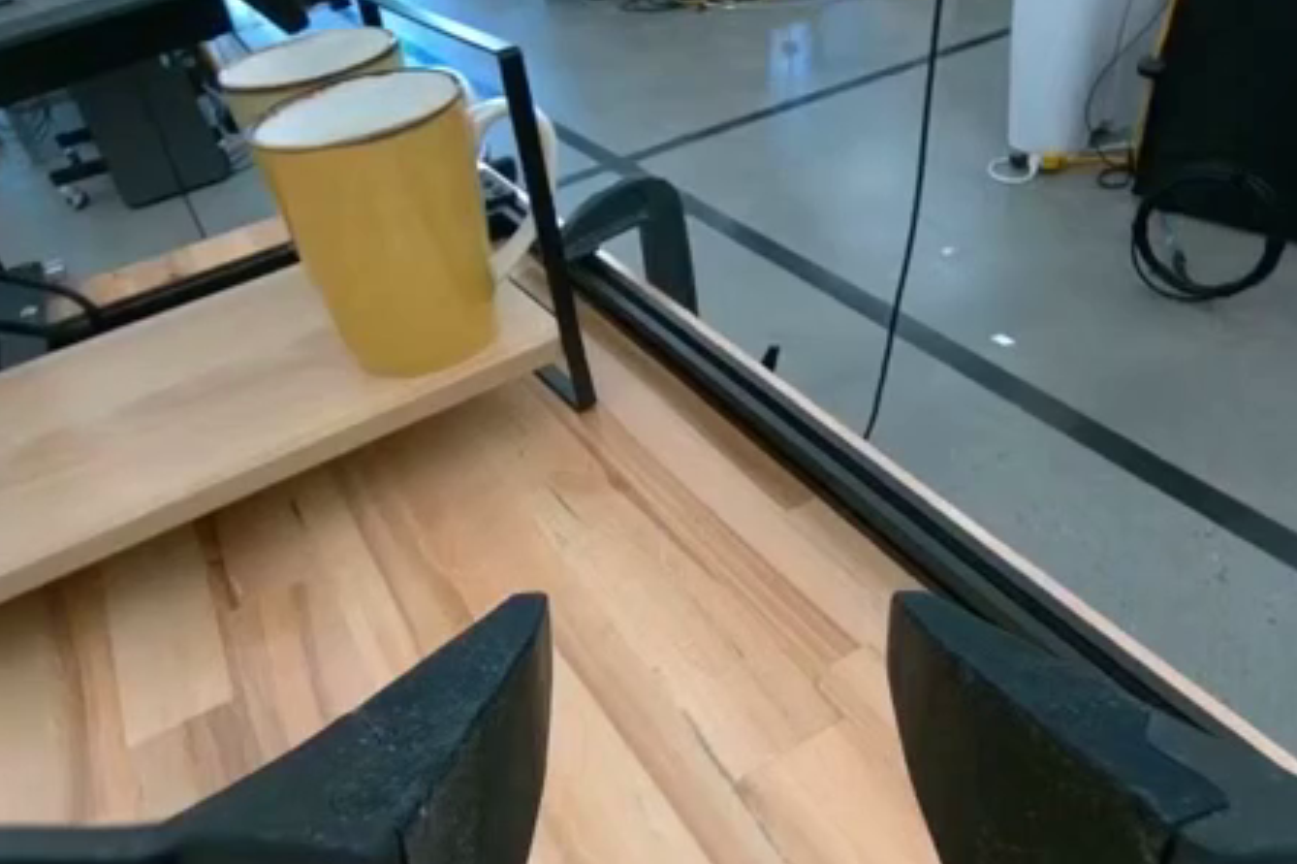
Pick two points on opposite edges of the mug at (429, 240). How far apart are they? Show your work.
True size ≈ 13.2 cm
Opposite edges: (357, 77), (476, 346)
Apparent size = √((476 − 357)² + (346 − 77)²) = 294 px
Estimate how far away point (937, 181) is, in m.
2.54
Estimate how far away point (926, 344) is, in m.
1.93
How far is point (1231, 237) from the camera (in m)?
2.10
